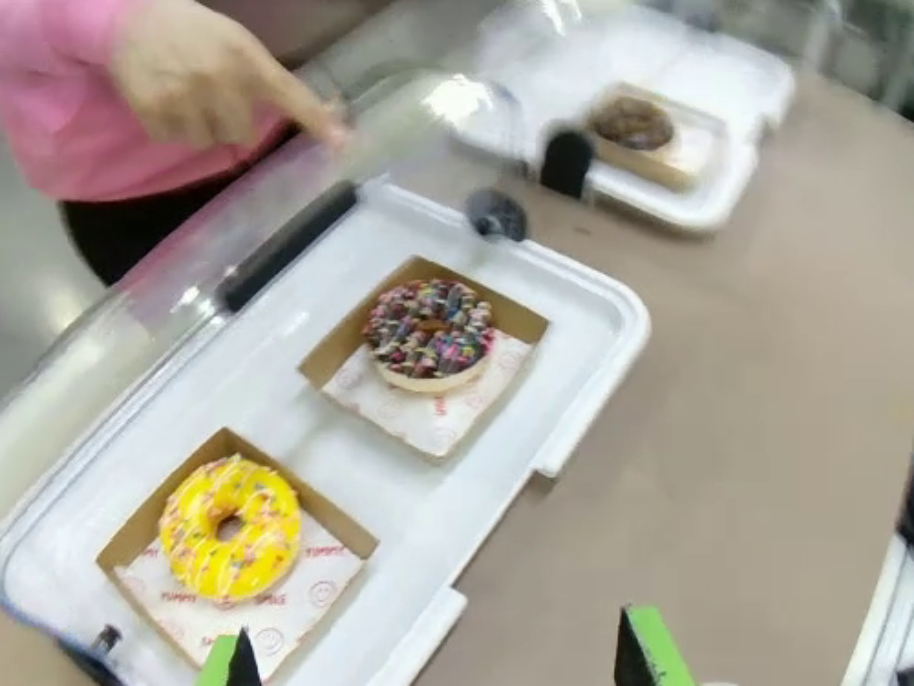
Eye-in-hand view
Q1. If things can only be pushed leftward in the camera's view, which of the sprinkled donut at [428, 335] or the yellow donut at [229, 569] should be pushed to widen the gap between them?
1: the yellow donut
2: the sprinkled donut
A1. 1: the yellow donut

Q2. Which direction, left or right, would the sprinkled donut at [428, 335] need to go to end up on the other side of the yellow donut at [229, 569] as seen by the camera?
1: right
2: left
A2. 2: left

